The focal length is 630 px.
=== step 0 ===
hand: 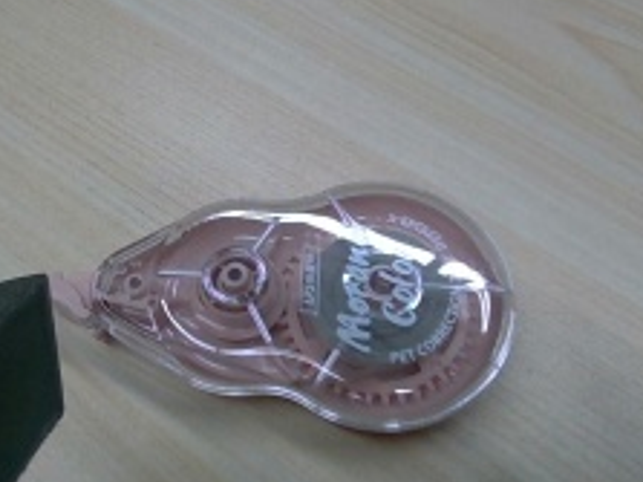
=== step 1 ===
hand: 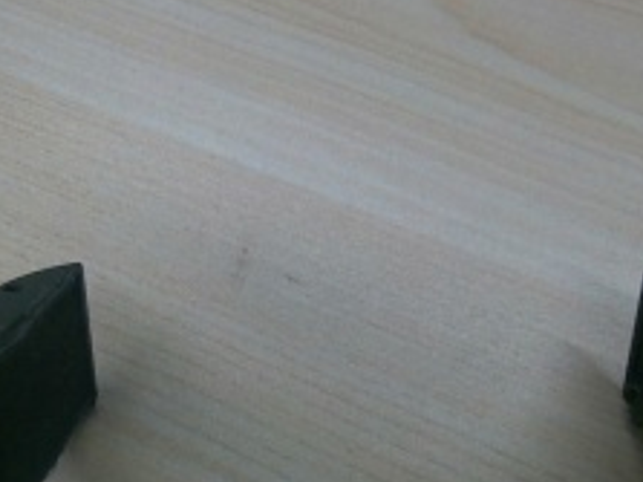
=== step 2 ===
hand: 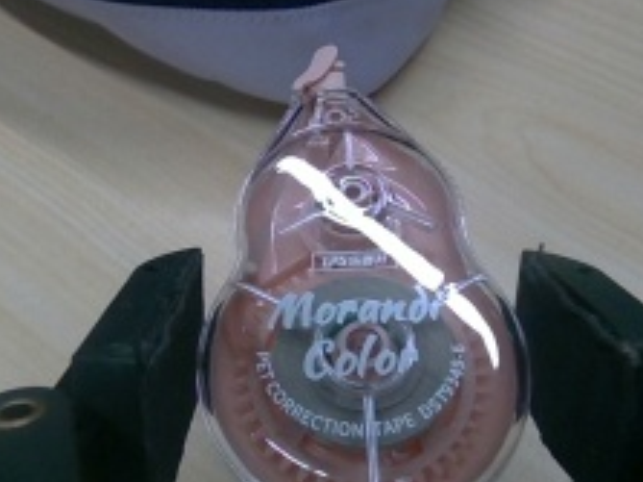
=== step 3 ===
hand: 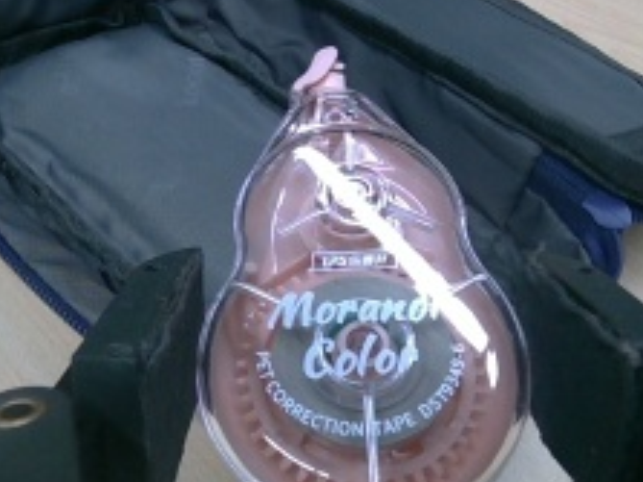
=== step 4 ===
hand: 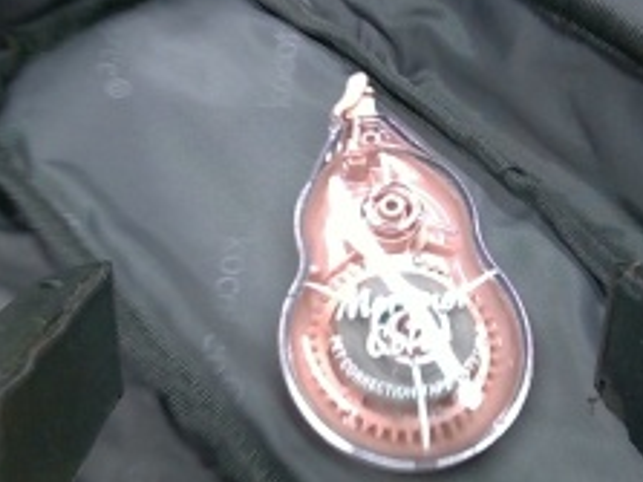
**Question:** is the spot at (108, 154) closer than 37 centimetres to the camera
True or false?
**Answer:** True

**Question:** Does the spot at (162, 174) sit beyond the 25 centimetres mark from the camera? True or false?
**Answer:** False

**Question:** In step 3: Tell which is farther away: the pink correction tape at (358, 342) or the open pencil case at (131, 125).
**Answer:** open pencil case

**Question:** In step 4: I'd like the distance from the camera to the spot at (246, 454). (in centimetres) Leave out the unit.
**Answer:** 12.2

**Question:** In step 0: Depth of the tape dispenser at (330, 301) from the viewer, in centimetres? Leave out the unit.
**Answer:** 12.2

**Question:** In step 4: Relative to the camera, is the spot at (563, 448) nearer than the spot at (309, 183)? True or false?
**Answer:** True

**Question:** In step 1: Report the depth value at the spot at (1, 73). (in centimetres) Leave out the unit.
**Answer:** 13.1

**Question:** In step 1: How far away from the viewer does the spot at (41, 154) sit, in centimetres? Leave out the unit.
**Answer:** 12.1

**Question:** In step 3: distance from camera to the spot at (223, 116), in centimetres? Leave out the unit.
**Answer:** 23.4

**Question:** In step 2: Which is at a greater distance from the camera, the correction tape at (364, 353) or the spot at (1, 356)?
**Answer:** spot at (1, 356)

